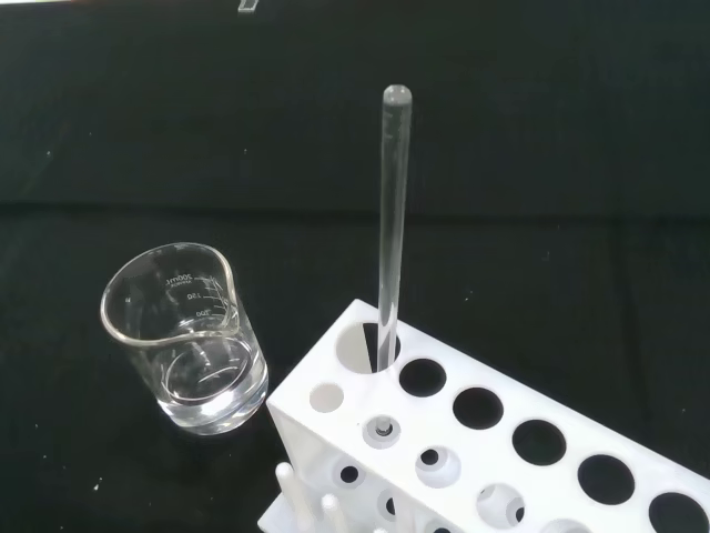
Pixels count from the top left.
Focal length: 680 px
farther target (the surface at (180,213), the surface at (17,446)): the surface at (180,213)
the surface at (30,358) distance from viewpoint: 17.8 in
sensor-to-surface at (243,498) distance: 14.6 in
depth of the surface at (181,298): 15.5 in
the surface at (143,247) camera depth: 20.0 in
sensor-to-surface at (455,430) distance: 11.3 in
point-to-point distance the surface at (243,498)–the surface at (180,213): 9.5 in
